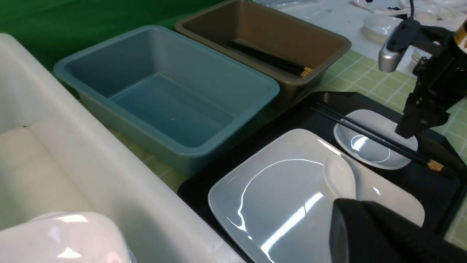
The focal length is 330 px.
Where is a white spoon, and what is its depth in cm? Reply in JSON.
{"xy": [339, 178], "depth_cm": 50.7}
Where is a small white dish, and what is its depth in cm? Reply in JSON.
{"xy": [367, 151], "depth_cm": 55.6}
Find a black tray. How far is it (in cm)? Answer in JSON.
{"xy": [438, 190], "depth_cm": 50.9}
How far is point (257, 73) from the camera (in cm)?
55.4
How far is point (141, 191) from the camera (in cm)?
29.9
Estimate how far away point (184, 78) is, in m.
0.649
